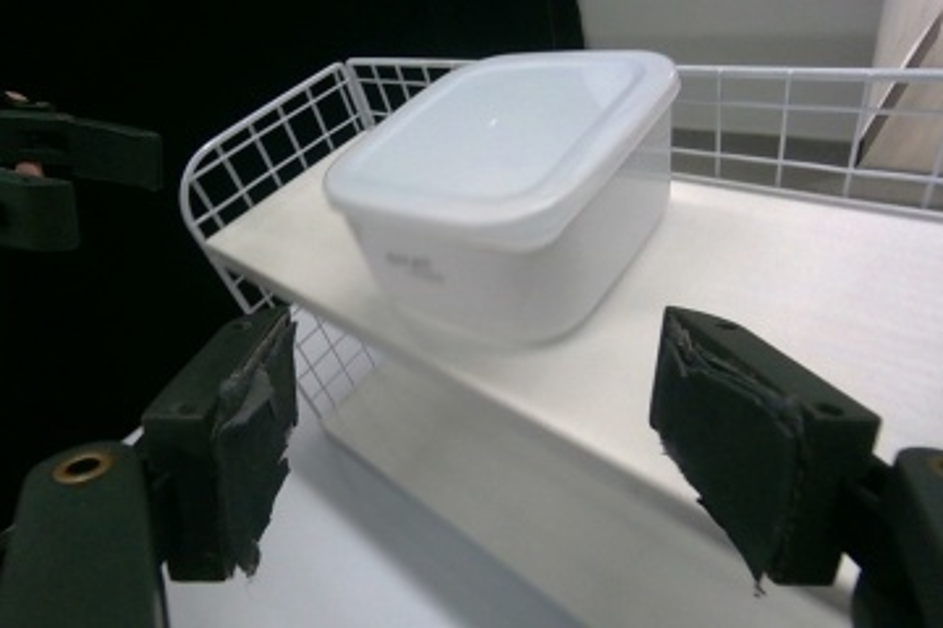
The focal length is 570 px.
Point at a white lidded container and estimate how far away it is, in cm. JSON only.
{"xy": [514, 197], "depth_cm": 18.2}
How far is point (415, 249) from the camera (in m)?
0.22
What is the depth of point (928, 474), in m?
0.06
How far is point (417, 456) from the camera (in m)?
0.43
